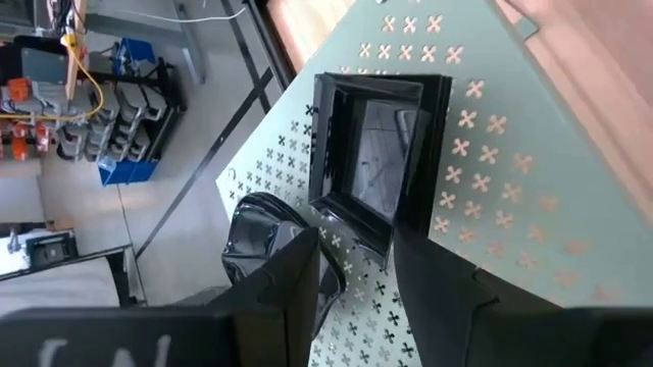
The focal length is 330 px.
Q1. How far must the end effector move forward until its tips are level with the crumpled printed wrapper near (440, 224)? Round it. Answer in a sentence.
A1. I can't tell, because I don't see any crumpled printed wrapper.

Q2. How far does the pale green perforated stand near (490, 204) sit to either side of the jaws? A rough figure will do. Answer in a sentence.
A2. It's 51 millimeters to the right.

